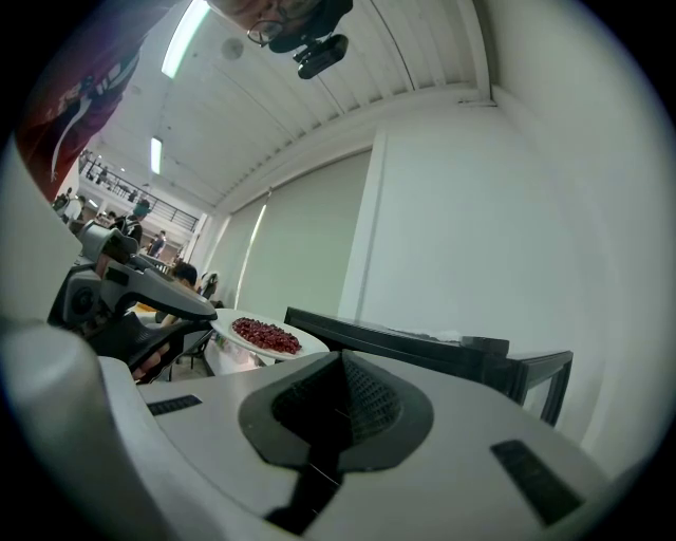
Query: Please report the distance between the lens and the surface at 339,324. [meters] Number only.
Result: 0.28
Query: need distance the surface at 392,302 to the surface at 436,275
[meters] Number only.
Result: 0.22
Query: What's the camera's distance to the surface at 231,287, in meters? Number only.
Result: 2.10
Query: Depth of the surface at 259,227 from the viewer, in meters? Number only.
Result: 2.15
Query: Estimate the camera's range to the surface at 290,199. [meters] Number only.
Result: 1.92
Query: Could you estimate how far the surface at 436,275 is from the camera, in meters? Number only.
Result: 0.61
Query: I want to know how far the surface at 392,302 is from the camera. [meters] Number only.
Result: 0.67
